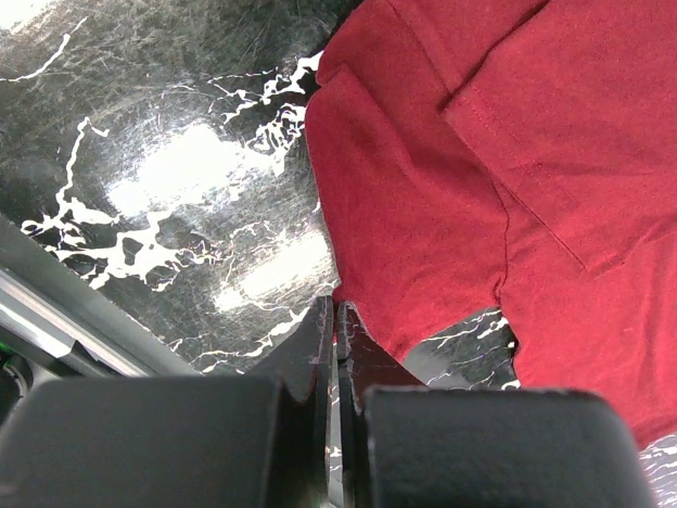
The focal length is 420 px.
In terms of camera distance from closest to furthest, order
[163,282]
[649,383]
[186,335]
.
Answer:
[163,282], [186,335], [649,383]

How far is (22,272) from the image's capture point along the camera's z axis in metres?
0.232

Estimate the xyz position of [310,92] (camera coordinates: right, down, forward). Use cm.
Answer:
(-1.3, -7.4, 19.4)

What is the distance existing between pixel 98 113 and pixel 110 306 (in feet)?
0.357

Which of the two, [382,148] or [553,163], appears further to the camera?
[553,163]

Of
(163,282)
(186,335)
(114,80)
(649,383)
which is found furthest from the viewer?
(649,383)

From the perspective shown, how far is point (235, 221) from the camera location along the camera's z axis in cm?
22.3

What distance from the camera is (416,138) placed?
0.216m

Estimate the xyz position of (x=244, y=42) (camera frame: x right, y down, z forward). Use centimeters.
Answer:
(-3.9, -8.8, 17.7)

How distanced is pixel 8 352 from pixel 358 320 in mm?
215

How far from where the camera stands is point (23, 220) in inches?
7.85

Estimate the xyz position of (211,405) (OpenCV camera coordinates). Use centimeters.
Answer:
(-1.0, 1.2, 3.3)

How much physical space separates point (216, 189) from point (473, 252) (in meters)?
0.160

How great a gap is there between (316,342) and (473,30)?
6.60 inches

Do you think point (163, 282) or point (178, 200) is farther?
point (163, 282)

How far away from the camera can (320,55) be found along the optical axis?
18.6 centimetres

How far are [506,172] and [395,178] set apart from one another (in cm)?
6.6

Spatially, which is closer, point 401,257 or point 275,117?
point 275,117

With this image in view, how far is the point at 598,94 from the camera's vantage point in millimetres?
221

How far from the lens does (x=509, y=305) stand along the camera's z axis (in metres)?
0.300

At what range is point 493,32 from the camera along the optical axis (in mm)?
195

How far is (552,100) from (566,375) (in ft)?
0.848

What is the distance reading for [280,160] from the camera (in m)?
0.209
